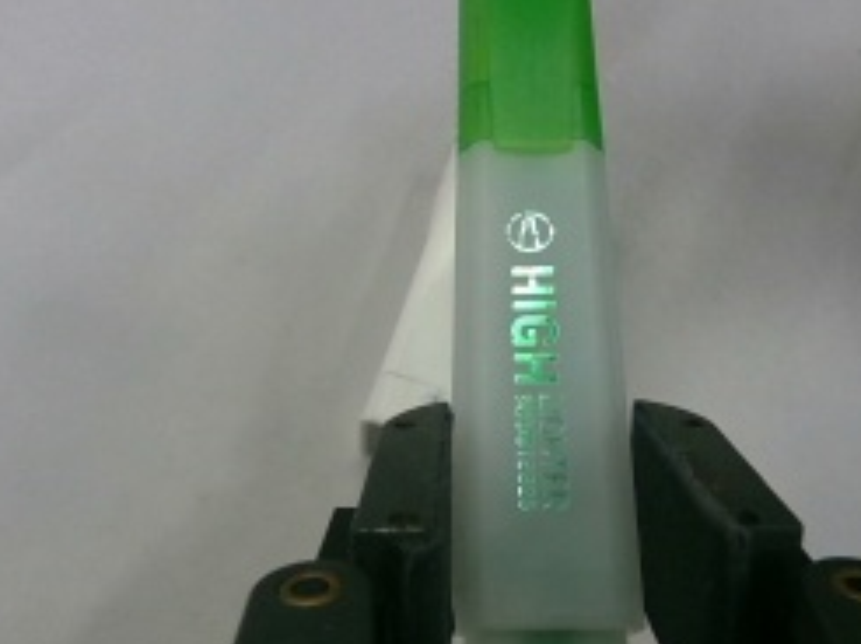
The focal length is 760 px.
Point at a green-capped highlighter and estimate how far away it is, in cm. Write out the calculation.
Pixel: (544, 488)
Opposite edges: (457, 344), (618, 340)
Size in pixels = sqrt((618 - 457)^2 + (344 - 340)^2) = 161 px
Physical size ≈ 1.9 cm
Depth = focal length * physical size / size in pixels = 760 * 1.9 / 161 = 9.0 cm
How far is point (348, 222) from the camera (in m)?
0.203
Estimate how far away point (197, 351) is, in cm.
17.7
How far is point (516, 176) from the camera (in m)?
0.098
